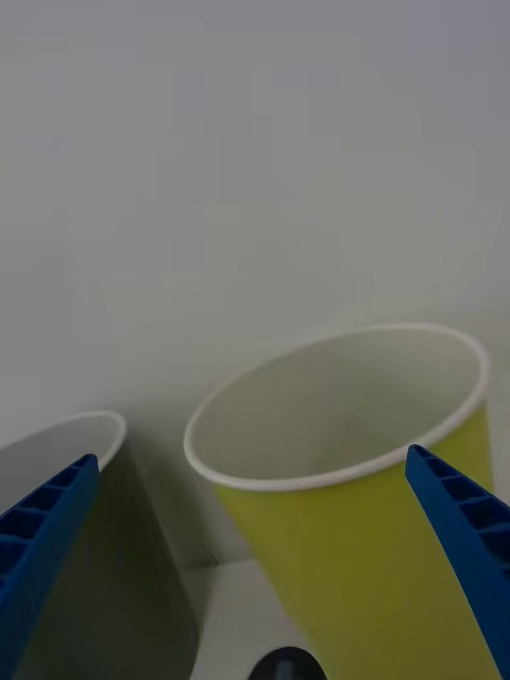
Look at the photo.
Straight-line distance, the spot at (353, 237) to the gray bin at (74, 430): 0.323 meters.
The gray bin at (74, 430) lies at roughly 0.417 meters from the camera.
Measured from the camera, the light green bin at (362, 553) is 0.219 meters away.
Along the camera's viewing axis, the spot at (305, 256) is 0.350 meters out.
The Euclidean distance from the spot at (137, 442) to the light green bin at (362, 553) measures 0.285 meters.
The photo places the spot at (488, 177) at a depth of 0.312 meters.
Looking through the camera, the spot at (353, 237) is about 0.340 meters away.
